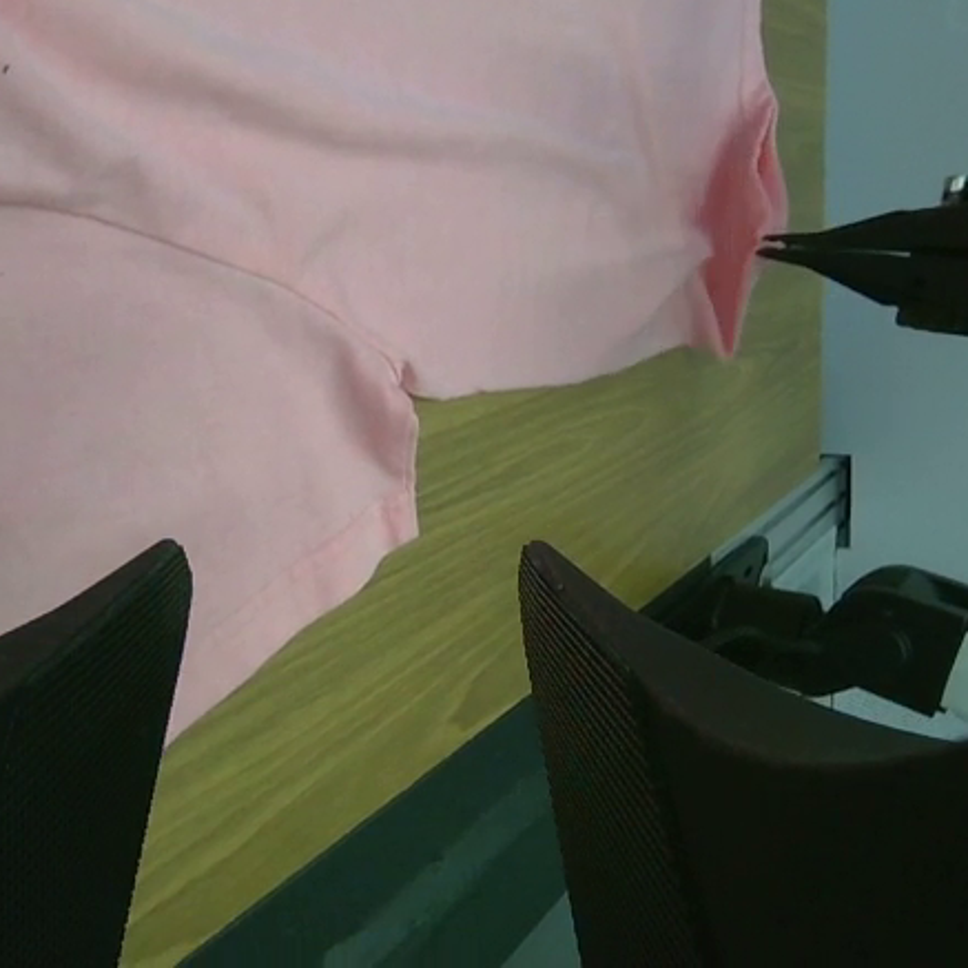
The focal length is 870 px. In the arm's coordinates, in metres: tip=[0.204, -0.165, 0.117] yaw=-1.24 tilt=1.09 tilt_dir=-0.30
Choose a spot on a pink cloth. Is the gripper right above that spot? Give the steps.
Pink cloth: at (100, 215)
Where the gripper would land: (35, 486)
Gap right in the picture ~ 0.021 m
Gap up in the picture ~ 0.072 m
Picture right, in the arm's axes = (cos(yaw), sin(yaw)) = (cos(-1.24), sin(-1.24)) = (0.325, -0.946)
Picture up, in the arm's axes = (-sin(yaw), cos(yaw)) = (0.946, 0.325)
Move = gap right * picture right + gap up * picture up = 0.021 * (0.325, -0.946) + 0.072 * (0.946, 0.325) = (0.075, 0.004) m
New position = tip + move = (0.204, -0.165) + (0.075, 0.004) = (0.279, -0.161) m
Length of the move = sqrt(0.075**2 + 0.004**2) = 0.075 m
Lined up (within 0.02 m)? 0.075 >= 0.02, so no
